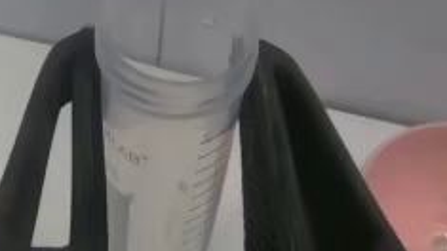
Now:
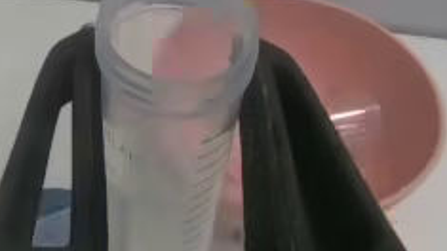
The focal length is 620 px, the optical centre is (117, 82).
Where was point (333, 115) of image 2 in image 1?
out of view
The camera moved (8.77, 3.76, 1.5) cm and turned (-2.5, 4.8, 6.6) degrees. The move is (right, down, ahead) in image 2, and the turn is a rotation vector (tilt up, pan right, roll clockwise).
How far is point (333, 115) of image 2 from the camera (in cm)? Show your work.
Same point in image 1: out of view, so can't triangulate
Depth by eye: about 37.2 cm
